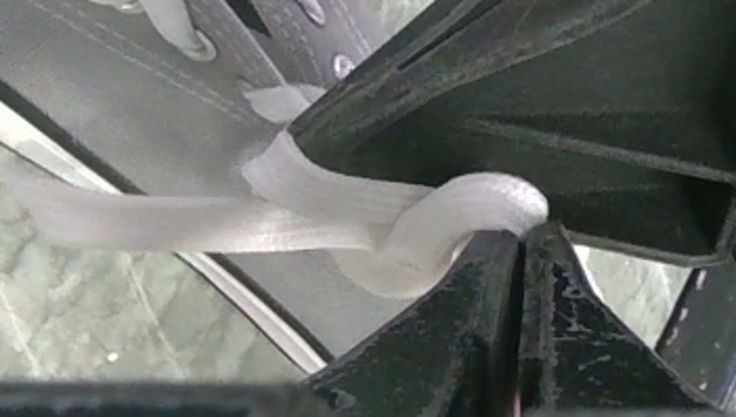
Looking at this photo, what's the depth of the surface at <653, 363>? 8.4 centimetres or so.
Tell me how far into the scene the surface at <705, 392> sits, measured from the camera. Somewhere near 42.7 centimetres.
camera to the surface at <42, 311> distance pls The depth is 23.6 centimetres.
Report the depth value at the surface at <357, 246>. Close to 16.2 centimetres.
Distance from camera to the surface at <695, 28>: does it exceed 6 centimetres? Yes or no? Yes.
